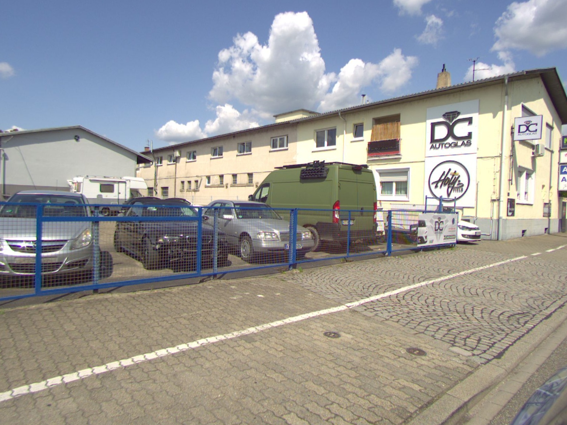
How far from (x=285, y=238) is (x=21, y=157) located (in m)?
28.4

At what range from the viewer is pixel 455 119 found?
1909 centimetres

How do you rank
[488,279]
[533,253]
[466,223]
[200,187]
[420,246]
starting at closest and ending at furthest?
[488,279], [420,246], [533,253], [466,223], [200,187]

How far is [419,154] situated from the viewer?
20455 millimetres

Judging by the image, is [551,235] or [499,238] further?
[551,235]

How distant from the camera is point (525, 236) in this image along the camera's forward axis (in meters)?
19.4

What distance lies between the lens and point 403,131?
69.0 ft

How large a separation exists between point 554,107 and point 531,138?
5712 mm

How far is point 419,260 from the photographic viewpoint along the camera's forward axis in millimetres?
9918

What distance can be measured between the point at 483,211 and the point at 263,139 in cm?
1676

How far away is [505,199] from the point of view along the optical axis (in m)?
17.6

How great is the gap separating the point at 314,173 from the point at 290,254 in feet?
12.3

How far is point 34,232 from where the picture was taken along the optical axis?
4.38m

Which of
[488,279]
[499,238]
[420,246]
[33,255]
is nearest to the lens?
[33,255]

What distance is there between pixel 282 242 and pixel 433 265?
150 inches

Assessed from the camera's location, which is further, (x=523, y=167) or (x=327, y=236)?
(x=523, y=167)

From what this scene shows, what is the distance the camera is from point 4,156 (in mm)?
26552

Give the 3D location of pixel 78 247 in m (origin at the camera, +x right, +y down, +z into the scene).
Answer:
(-3.11, 0.51, 5.32)

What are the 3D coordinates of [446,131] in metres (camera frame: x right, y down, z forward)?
(8.26, -4.02, 19.40)

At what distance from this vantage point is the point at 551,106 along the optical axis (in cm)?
2235

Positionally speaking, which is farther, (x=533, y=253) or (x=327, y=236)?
(x=533, y=253)

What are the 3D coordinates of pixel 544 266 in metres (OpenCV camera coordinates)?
(6.71, 1.34, 10.05)

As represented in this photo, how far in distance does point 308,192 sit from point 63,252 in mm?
7140
